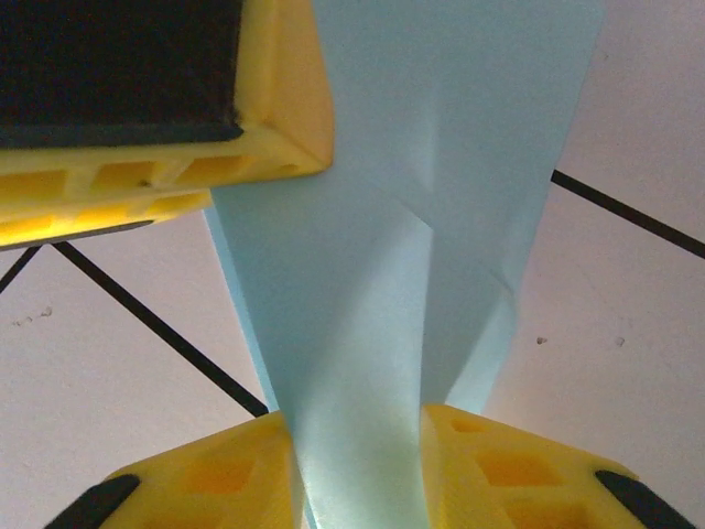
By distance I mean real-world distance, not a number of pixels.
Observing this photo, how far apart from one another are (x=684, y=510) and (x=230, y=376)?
11.3 cm

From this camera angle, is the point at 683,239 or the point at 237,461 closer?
the point at 237,461

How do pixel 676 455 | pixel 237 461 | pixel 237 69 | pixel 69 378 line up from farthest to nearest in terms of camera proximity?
pixel 69 378
pixel 676 455
pixel 237 461
pixel 237 69

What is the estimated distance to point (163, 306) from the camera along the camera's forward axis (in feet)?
0.42

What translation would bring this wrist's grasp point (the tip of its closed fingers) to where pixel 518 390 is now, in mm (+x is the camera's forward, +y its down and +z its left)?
(15, -4, -39)

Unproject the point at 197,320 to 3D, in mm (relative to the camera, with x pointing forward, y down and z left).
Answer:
(126, 15, 45)

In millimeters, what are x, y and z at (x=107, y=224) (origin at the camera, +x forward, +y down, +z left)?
(74, -8, 42)

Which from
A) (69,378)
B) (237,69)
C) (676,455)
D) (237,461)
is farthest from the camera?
(69,378)

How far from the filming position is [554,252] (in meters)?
0.12

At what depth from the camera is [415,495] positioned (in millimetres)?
104

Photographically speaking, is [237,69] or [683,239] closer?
[237,69]

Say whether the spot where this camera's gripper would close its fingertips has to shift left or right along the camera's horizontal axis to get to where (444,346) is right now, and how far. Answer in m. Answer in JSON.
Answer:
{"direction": "right", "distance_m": 0.021}

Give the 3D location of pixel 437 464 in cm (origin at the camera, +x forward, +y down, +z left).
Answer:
(7.5, 3.4, -1.5)

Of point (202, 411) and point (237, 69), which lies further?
point (202, 411)

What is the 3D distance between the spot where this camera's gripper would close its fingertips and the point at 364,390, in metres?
0.01

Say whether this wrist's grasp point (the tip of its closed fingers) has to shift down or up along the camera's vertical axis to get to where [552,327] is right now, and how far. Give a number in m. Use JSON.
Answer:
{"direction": "up", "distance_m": 0.019}

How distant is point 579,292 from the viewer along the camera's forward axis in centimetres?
11.3

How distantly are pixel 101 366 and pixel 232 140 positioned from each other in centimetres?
10.4

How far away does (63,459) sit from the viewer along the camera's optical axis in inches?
4.70

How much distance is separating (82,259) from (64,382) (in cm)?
3.8

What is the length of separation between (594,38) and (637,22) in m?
0.01

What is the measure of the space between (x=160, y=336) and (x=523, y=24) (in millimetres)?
146

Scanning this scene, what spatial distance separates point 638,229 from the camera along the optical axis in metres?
0.12

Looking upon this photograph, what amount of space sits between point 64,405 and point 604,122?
0.579ft

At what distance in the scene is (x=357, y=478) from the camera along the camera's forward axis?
0.10m

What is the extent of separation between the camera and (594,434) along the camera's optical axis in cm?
10.3

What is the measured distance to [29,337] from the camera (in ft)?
0.43
